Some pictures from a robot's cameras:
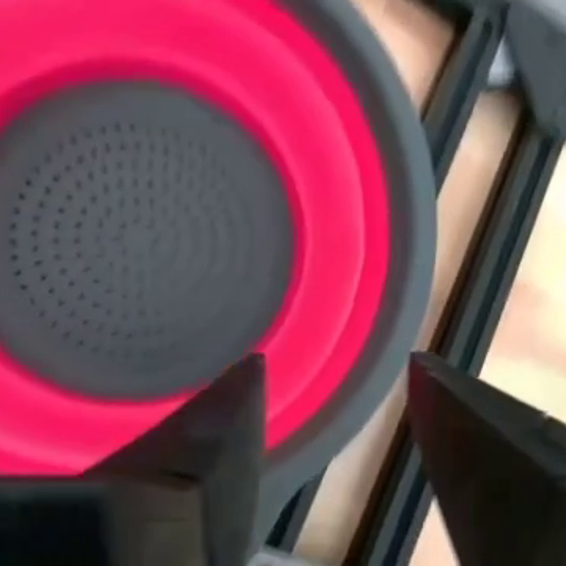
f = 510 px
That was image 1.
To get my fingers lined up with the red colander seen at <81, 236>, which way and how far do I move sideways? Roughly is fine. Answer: 10 centimetres to the left.
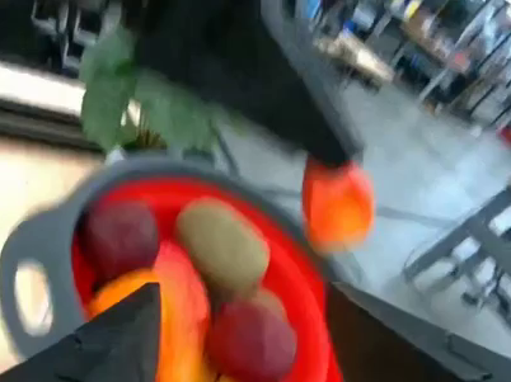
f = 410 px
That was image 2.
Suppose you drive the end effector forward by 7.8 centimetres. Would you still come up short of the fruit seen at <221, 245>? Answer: Yes.
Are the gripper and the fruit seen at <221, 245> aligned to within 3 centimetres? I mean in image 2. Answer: No.
